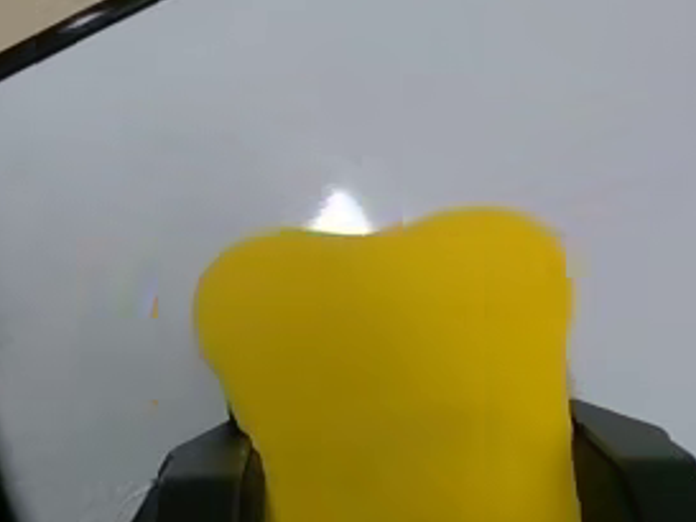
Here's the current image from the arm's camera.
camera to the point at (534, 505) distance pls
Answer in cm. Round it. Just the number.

9

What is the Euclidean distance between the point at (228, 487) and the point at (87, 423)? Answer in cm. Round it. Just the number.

4

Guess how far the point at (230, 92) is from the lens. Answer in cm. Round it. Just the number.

12

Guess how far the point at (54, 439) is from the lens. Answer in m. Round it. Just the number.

0.11

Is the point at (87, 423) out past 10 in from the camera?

no

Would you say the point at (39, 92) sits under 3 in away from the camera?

no

